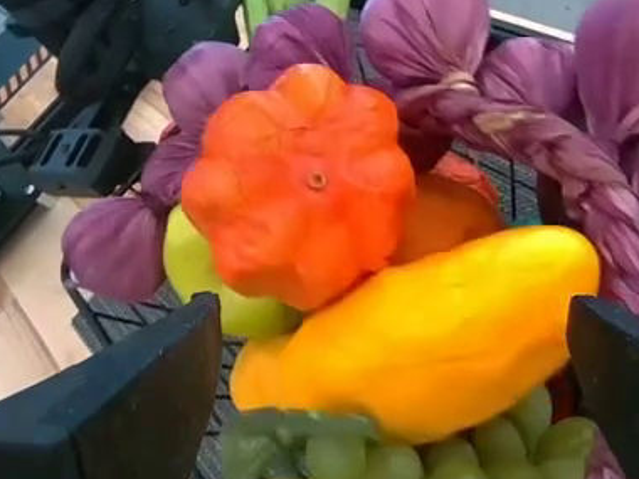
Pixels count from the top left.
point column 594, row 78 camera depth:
16.2 centimeters
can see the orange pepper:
yes
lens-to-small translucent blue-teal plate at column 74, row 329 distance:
no small translucent blue-teal plate in this image
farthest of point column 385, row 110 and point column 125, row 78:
point column 125, row 78
